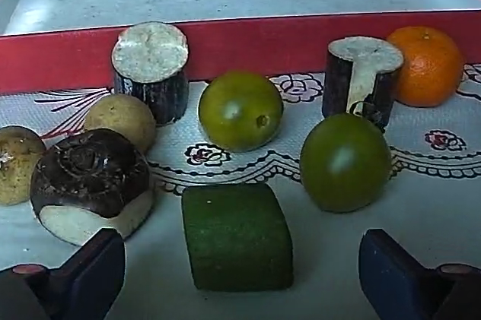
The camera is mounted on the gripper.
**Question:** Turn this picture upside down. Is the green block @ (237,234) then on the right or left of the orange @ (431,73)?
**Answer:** Right

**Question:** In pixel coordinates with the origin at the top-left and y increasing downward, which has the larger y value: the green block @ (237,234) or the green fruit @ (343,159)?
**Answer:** The green block

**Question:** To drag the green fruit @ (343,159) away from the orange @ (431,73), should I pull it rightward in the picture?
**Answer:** No

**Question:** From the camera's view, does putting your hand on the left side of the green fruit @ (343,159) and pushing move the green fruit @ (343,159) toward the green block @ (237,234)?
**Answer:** No

